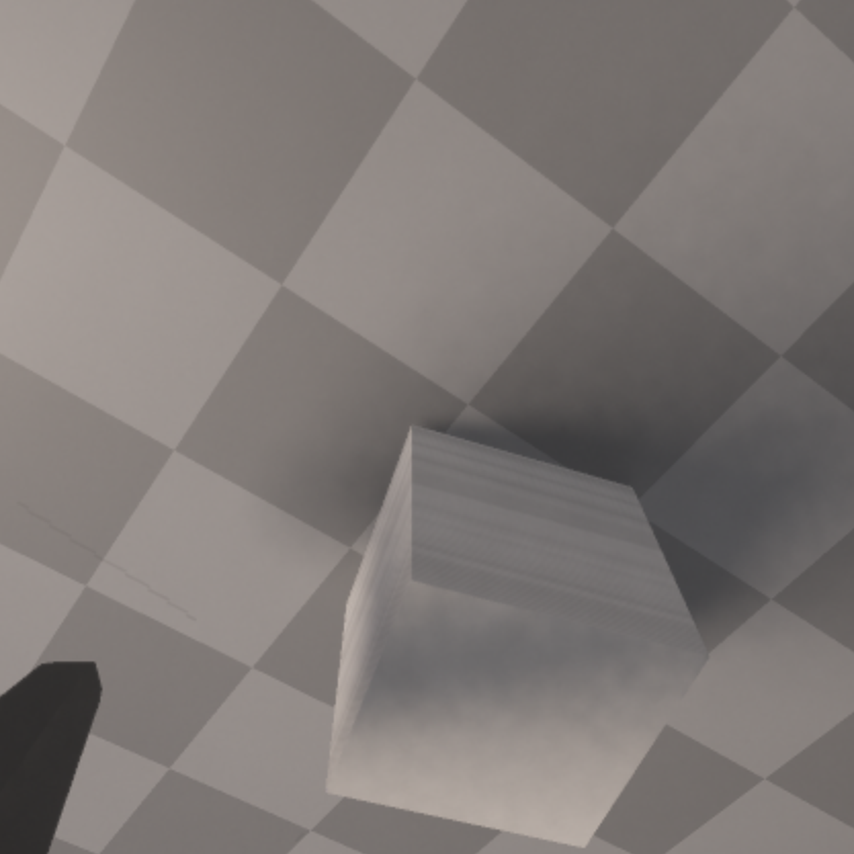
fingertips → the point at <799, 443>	46 millimeters
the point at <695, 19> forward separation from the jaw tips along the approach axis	25 millimeters
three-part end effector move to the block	left: 3 millimeters / up: 9 millimeters / back: 5 millimeters
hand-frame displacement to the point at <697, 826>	right: 35 millimeters / down: 58 millimeters / forward: 24 millimeters
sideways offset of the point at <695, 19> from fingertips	right: 15 millimeters
